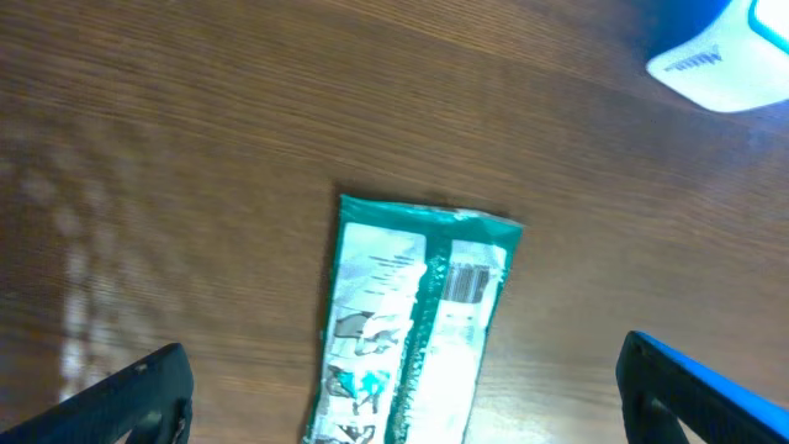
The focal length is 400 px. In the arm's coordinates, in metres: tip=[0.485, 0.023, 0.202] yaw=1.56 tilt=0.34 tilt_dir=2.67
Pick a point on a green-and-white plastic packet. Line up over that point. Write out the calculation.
Green-and-white plastic packet: at (423, 258)
Going straight down, the gripper lands at: (352, 230)
Offset right in the image ~ 0.051 m
Offset up in the image ~ -0.021 m
Image right, in the arm's axes = (cos(yaw), sin(yaw)) = (cos(1.56), sin(1.56)) = (0.011, 1.000)
Image up, in the arm's axes = (-sin(yaw), cos(yaw)) = (-1.000, 0.011)
Move = offset right * image right + offset up * image up = 0.051 * (0.011, 1.000) + (-0.021) * (-1.000, 0.011) = (0.022, 0.051) m
Goal = tip + move = (0.485, 0.023) + (0.022, 0.051) = (0.507, 0.074) m
Distance to move = sqrt(0.022**2 + 0.051**2) = 0.056 m
Lined up before the move (within 0.02 m)? 0.056 >= 0.02, so no
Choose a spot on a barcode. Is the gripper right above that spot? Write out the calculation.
Barcode: at (470, 276)
Going straight down, the gripper lands at: (352, 230)
Offset right in the image ~ 0.089 m
Offset up in the image ~ -0.038 m
Image right, in the arm's axes = (cos(yaw), sin(yaw)) = (cos(1.56), sin(1.56)) = (0.011, 1.000)
Image up, in the arm's axes = (-sin(yaw), cos(yaw)) = (-1.000, 0.011)
Move = offset right * image right + offset up * image up = 0.089 * (0.011, 1.000) + (-0.038) * (-1.000, 0.011) = (0.039, 0.089) m
Goal = tip + move = (0.485, 0.023) + (0.039, 0.089) = (0.524, 0.112) m
Distance to move = sqrt(0.039**2 + 0.089**2) = 0.097 m
Lined up (within 0.02 m)? 0.097 >= 0.02, so no
